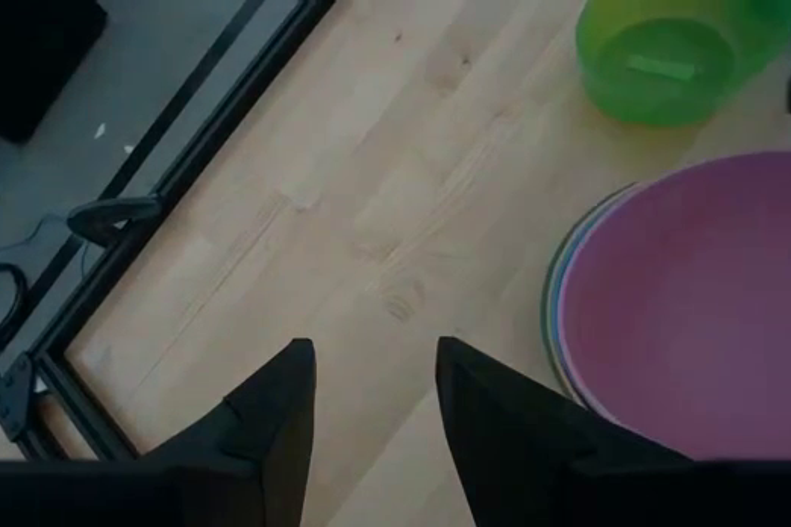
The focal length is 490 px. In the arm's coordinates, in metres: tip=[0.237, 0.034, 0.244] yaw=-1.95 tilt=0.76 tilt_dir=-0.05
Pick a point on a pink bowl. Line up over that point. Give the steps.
Pink bowl: pixel (688, 293)
Spot straight below the gripper: (461, 431)
Offset right in the picture ≈ 0.128 m
Offset up in the picture ≈ 0.062 m
Picture right, in the arm's axes = (cos(yaw), sin(yaw)) = (cos(-1.95), sin(-1.95)) = (-0.370, -0.929)
Picture up, in the arm's axes = (-sin(yaw), cos(yaw)) = (0.929, -0.370)
Move = offset right × picture right + offset up × picture up = 0.128 × (-0.370, -0.929) + 0.062 × (0.929, -0.370) = (0.010, -0.142) m
Goal = tip + move = (0.237, 0.034) + (0.010, -0.142) = (0.247, -0.108) m
Distance to move = √(0.010² + (-0.142)²) = 0.142 m
Lined up before the move (within 0.02 m)? 0.142 ≥ 0.02, so no
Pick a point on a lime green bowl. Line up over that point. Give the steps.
Lime green bowl: pixel (672, 52)
Spot straight below the gripper: (461, 431)
Offset right in the picture ≈ 0.181 m
Offset up in the picture ≈ 0.265 m
Picture right, in the arm's axes = (cos(yaw), sin(yaw)) = (cos(-1.95), sin(-1.95)) = (-0.370, -0.929)
Picture up, in the arm's axes = (-sin(yaw), cos(yaw)) = (0.929, -0.370)
Move = offset right × picture right + offset up × picture up = 0.181 × (-0.370, -0.929) + 0.265 × (0.929, -0.370) = (0.179, -0.266) m
Goal = tip + move = (0.237, 0.034) + (0.179, -0.266) = (0.416, -0.232) m
Distance to move = √(0.179² + (-0.266)²) = 0.321 m
Lined up before the move (within 0.02 m)? 0.321 ≥ 0.02, so no
